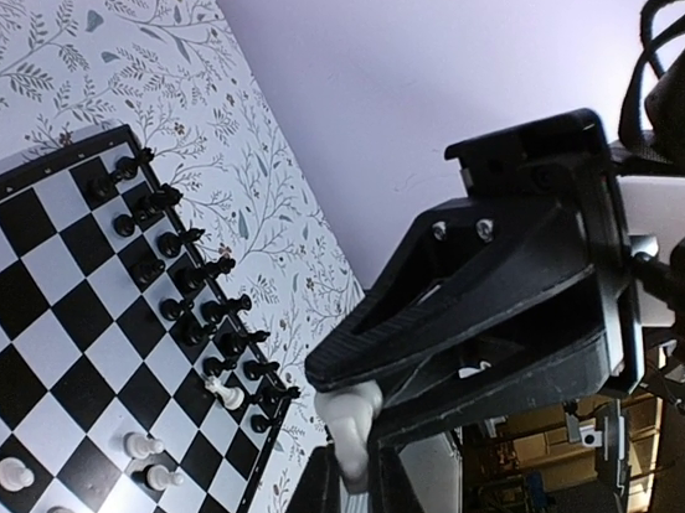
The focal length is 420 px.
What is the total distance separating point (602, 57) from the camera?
19.30 inches

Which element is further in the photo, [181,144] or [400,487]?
[181,144]

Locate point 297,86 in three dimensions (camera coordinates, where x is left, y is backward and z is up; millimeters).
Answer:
(69, -598, 255)

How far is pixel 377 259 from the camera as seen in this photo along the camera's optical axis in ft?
2.314

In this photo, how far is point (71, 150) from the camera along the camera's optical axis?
9.03 inches

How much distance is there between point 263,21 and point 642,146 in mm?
573

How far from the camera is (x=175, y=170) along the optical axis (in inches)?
13.80

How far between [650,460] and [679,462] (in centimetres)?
44.4

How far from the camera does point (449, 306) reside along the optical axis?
9.8 centimetres

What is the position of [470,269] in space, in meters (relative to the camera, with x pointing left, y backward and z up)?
(-0.032, -0.102, -0.003)

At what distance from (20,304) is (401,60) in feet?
1.800

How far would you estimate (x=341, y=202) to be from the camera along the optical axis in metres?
0.670

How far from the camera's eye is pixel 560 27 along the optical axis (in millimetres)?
487

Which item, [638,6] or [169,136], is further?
[638,6]

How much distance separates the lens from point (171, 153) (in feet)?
1.154

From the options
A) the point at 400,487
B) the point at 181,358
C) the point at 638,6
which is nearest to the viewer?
the point at 400,487

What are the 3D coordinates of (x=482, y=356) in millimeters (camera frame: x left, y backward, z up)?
(-48, -137, -34)

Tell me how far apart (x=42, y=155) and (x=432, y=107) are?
50.5cm

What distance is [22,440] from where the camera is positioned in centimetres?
15.0

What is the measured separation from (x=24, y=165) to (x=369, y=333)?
223mm

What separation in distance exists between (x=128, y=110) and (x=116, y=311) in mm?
178

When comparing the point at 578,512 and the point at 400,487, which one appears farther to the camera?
the point at 578,512

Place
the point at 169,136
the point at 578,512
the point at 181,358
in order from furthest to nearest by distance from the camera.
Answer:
the point at 578,512 → the point at 169,136 → the point at 181,358
